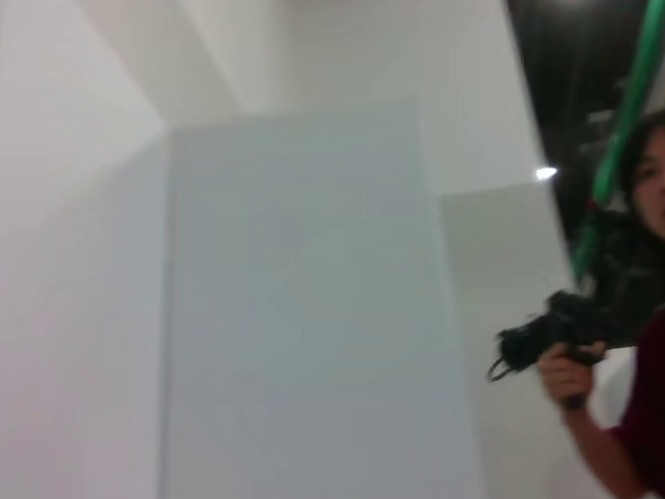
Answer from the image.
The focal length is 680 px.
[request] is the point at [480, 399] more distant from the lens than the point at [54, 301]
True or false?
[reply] true
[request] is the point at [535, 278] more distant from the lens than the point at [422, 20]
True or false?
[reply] false
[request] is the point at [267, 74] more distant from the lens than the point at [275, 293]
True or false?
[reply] true
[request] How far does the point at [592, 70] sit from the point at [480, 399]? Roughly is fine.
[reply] It comes to 3.9m.
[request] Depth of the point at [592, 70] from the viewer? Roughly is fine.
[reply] 5.1m.
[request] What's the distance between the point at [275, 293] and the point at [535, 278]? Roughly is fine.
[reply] About 1.3m, straight-line.
